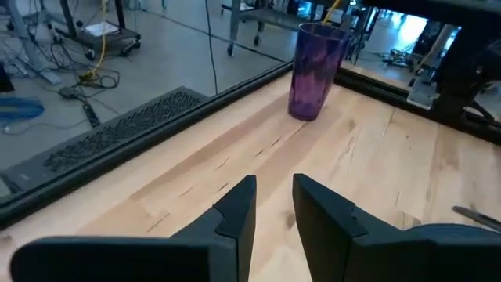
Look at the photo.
- the cup grasp width: 2.9 inches
- sensor-to-cup distance: 16.6 inches
- est. length of the cup: 6.9 inches
